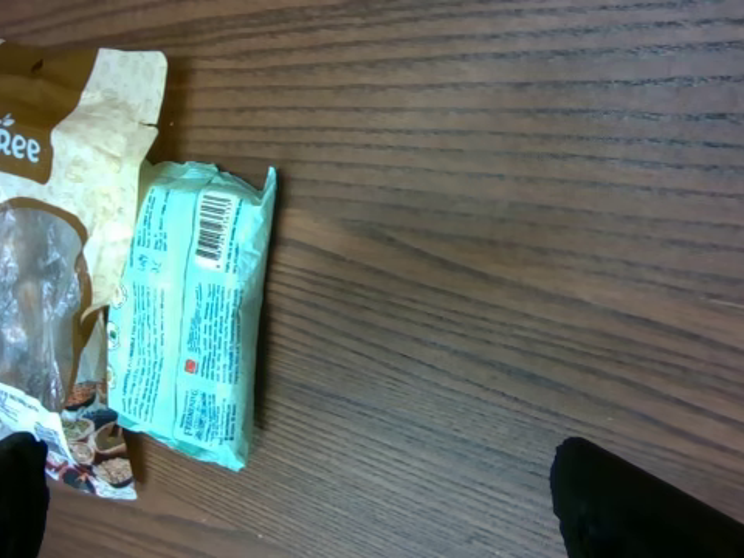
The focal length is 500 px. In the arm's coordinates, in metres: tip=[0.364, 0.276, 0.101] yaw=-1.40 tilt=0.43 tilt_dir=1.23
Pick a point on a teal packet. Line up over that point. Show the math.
Teal packet: at (186, 301)
Going straight down, the gripper lands at: (416, 312)
Offset right in the image ~ -0.087 m
Offset up in the image ~ 0.001 m
Image right, in the arm's axes = (cos(yaw), sin(yaw)) = (cos(-1.40), sin(-1.40)) = (0.170, -0.985)
Image up, in the arm's axes = (-sin(yaw), cos(yaw)) = (0.985, 0.170)
Move = offset right * image right + offset up * image up = -0.087 * (0.170, -0.985) + 0.001 * (0.985, 0.170) = (-0.014, 0.086) m
Goal = tip + move = (0.364, 0.276) + (-0.014, 0.086) = (0.350, 0.362) m
Distance to move = sqrt((-0.014)**2 + 0.086**2) = 0.087 m
Lined up before the move (within 0.02 m)? 0.087 >= 0.02, so no
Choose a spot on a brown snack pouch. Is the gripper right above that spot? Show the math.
Brown snack pouch: at (34, 118)
Going straight down, the gripper lands at: (416, 312)
Offset right in the image ~ -0.159 m
Offset up in the image ~ 0.073 m
Image right, in the arm's axes = (cos(yaw), sin(yaw)) = (cos(-1.40), sin(-1.40)) = (0.170, -0.985)
Image up, in the arm's axes = (-sin(yaw), cos(yaw)) = (0.985, 0.170)
Move = offset right * image right + offset up * image up = -0.159 * (0.170, -0.985) + 0.073 * (0.985, 0.170) = (0.045, 0.169) m
Goal = tip + move = (0.364, 0.276) + (0.045, 0.169) = (0.409, 0.445) m
Distance to move = sqrt(0.045**2 + 0.169**2) = 0.175 m
Lined up (within 0.02 m)? 0.175 >= 0.02, so no
